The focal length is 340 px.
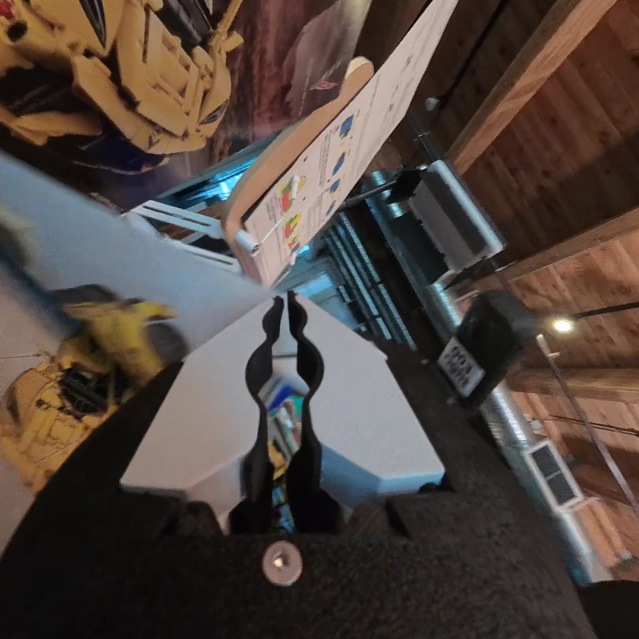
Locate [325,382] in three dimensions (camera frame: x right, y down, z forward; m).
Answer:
(0.001, 0.017, 0.088)

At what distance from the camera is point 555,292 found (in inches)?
140.60

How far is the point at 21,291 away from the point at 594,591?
0.51 m

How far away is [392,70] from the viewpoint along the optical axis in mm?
430

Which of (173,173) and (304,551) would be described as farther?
(173,173)

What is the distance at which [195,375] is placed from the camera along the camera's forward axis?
8.6 cm

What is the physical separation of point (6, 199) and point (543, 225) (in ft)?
12.88

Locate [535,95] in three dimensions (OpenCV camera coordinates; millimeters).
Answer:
(1655, -1741, 2860)

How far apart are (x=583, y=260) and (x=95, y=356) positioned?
380.6 centimetres

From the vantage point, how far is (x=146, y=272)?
153 mm

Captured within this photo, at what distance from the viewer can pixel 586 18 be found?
7.273 feet

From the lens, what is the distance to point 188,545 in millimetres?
49

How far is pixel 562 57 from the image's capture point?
2539mm

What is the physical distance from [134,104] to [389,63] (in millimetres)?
331

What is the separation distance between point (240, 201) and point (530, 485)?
4.70 m

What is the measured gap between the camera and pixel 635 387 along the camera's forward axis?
2.85 meters

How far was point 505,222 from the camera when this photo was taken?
3.72m

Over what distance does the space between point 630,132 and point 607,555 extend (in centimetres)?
468.2

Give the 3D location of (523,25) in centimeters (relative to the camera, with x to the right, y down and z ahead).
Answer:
(147.9, -217.6, 272.3)
